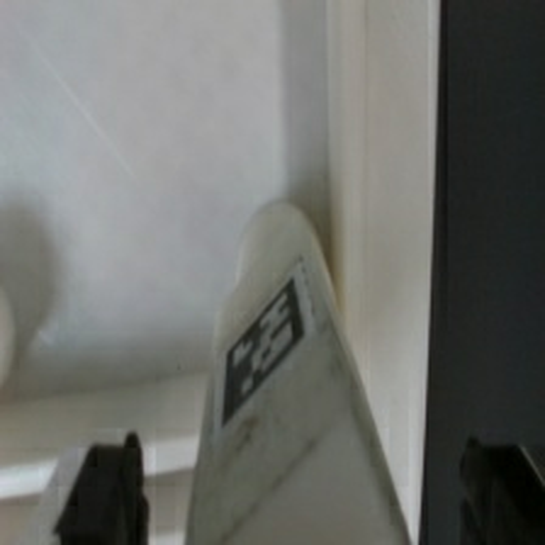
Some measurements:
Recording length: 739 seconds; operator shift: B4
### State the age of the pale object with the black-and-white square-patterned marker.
Can't tell from the photo

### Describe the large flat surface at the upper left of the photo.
Plain light grey, with a pale border

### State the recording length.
The recording length is 739 seconds.

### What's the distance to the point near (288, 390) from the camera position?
~6.9 centimeters

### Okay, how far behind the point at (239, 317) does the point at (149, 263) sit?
~3.6 centimeters

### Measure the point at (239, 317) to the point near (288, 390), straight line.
~3.5 centimeters

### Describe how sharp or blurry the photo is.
Soft and somewhat blurry

